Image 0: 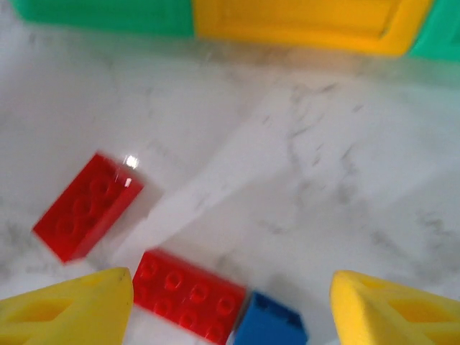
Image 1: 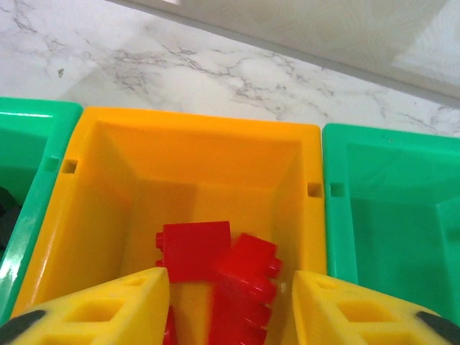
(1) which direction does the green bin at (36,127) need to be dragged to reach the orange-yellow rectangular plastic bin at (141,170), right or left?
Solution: right
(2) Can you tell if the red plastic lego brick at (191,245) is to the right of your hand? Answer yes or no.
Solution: no
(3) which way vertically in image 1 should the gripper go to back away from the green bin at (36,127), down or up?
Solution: down
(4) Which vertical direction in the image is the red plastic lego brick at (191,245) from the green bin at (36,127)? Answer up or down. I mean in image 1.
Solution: down
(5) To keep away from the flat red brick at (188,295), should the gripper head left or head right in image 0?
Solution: right
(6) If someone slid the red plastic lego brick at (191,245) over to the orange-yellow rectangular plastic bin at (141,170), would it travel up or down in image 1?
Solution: up
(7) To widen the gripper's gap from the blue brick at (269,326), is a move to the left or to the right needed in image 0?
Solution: left
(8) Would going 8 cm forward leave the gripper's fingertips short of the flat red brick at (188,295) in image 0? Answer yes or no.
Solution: no
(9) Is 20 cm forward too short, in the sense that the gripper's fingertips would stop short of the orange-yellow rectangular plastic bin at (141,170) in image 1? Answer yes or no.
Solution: no
